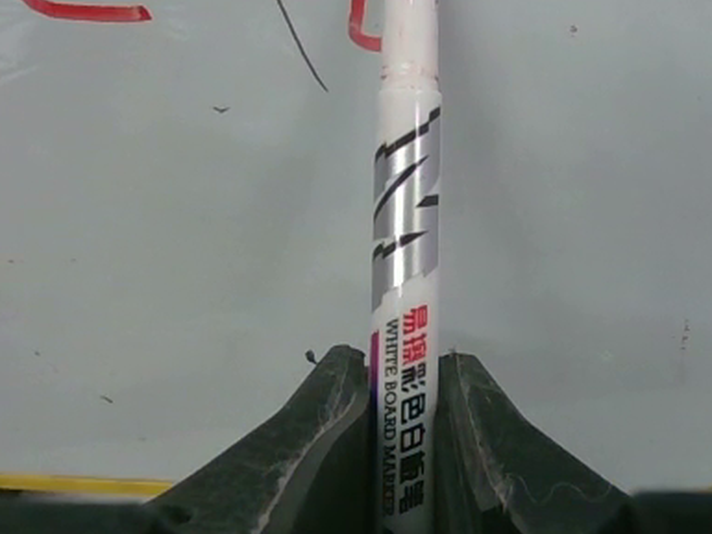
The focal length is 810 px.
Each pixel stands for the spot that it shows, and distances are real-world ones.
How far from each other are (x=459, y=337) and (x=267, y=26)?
0.259ft

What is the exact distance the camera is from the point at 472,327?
0.573 feet

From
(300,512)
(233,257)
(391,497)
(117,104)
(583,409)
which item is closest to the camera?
(300,512)

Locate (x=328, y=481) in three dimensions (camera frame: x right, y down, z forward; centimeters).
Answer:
(-0.3, 2.2, 8.3)

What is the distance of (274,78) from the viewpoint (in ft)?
0.461

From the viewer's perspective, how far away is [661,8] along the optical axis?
0.127 meters

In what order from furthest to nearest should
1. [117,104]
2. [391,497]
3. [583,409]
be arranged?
[583,409]
[117,104]
[391,497]

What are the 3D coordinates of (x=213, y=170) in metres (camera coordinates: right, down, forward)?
(-0.027, -0.018, 0.154)

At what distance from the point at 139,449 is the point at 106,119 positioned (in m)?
0.097

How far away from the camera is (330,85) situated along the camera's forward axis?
0.141m

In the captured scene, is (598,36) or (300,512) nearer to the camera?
(300,512)

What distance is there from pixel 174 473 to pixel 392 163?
0.133 m

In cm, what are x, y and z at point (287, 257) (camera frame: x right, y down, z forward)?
(-1.4, -0.2, 16.6)

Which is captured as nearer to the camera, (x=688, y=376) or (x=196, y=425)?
(x=688, y=376)

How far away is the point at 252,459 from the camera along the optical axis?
90 mm

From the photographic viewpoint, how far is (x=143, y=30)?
137mm

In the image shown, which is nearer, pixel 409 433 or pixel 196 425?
pixel 409 433

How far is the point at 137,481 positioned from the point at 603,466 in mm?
123

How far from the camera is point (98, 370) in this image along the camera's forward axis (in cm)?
19.2

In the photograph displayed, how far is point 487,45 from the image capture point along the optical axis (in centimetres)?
13.3

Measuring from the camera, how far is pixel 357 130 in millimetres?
145

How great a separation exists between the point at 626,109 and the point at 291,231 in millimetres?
68

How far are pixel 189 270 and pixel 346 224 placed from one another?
36 millimetres
